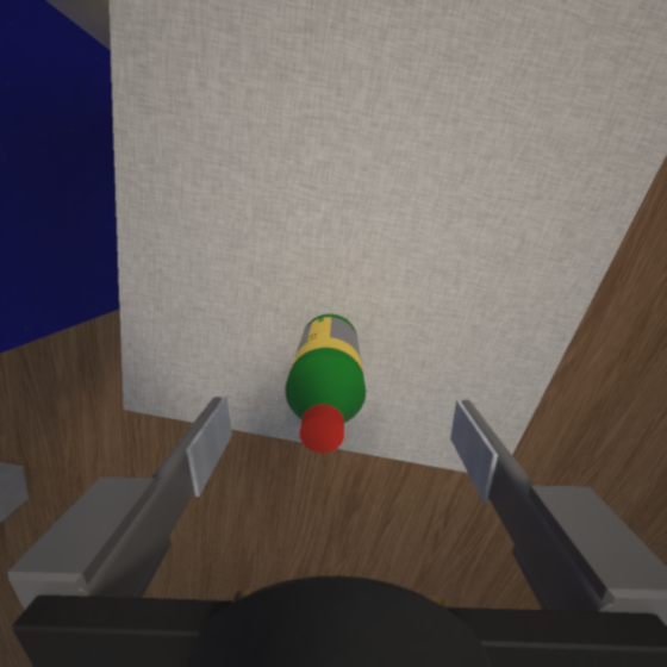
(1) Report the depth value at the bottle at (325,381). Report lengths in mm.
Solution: 222 millimetres.
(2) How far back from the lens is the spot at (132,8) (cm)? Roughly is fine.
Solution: 26 centimetres.
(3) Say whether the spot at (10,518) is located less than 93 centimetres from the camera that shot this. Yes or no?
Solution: No.
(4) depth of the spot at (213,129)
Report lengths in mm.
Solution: 292 millimetres.
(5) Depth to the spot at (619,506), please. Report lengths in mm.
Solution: 1318 millimetres.
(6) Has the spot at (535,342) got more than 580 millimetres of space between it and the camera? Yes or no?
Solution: No.
